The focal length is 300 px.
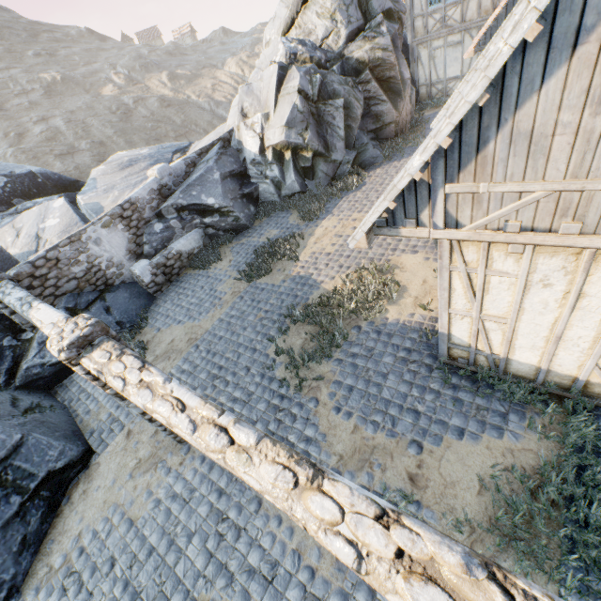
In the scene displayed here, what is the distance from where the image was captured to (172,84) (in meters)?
51.6

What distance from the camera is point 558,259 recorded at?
3.44 meters

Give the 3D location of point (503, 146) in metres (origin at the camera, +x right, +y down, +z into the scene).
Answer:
(1.91, -1.44, 2.82)

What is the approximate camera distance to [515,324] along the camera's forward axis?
4.34 m

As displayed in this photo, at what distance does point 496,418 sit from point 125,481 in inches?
278

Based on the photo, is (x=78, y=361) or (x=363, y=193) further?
(x=363, y=193)

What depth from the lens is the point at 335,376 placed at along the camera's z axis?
250 inches

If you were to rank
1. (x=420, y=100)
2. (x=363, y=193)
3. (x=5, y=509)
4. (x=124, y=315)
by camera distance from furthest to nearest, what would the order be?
(x=420, y=100)
(x=363, y=193)
(x=124, y=315)
(x=5, y=509)

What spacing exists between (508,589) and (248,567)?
4.23 meters

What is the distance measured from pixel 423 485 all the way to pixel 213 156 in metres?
13.0

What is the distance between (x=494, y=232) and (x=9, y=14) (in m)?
127

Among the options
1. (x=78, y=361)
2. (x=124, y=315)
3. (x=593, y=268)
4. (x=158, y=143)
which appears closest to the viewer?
(x=593, y=268)

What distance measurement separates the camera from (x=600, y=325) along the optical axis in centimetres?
372

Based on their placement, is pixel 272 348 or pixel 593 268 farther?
pixel 272 348

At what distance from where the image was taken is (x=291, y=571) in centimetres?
429

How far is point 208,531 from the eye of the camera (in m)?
4.97

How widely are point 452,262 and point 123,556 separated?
713cm

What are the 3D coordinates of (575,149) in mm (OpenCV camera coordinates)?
(2348, -1288, 2568)

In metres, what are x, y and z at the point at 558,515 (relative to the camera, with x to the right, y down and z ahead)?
(3.32, 2.77, 3.87)

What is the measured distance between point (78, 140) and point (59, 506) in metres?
44.8

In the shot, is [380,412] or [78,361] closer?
[78,361]

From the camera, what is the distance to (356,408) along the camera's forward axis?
5.70 metres

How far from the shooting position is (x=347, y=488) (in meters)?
2.15
